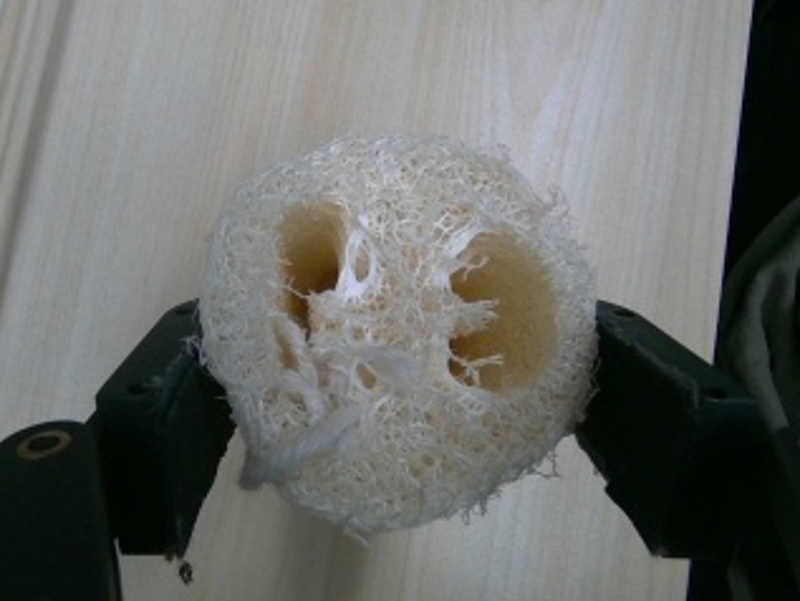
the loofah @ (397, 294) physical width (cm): 5.7
